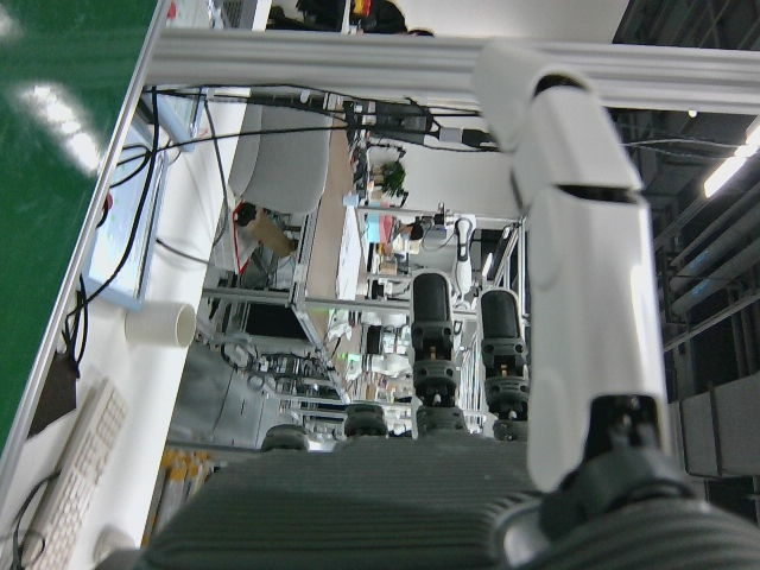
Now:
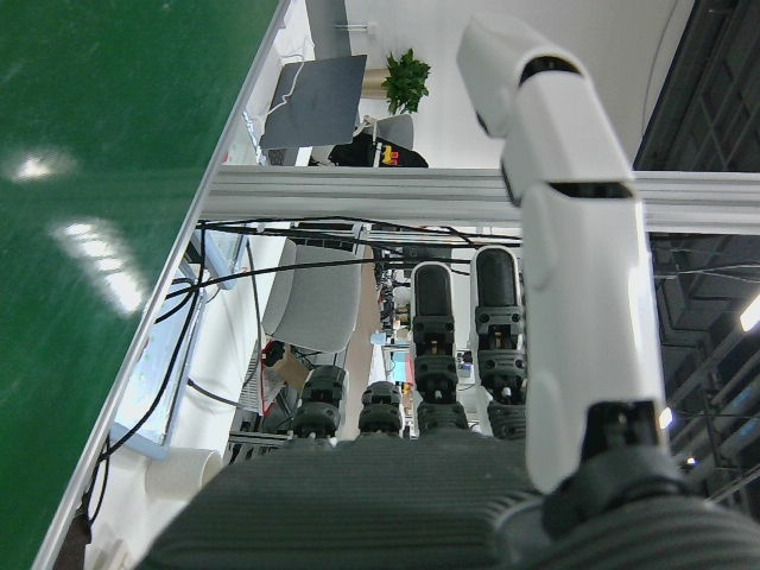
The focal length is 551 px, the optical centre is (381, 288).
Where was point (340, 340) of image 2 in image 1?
[311, 201]
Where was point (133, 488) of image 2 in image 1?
[113, 335]
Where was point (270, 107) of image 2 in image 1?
out of view
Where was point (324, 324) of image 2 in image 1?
[293, 186]
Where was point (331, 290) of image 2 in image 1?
[300, 151]
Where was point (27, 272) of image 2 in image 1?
out of view
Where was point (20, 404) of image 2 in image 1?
out of view
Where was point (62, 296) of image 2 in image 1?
[21, 158]
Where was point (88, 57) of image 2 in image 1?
out of view
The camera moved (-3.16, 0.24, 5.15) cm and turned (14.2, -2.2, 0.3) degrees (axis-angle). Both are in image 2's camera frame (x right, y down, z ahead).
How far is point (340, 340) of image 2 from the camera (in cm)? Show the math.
Same point in image 1: (311, 201)
Lens distortion: small
Without the rotation = (311, 201) rotated by (-14.2, 2.2, -0.3) degrees = (333, 339)
Shift in x = 333 - 340 = -7 px, too small to triangulate
Depth by eye ≈ 176.5 cm
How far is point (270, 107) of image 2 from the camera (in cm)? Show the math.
Same point in image 1: out of view, so can't triangulate
Depth by eye ≈ 130.0 cm
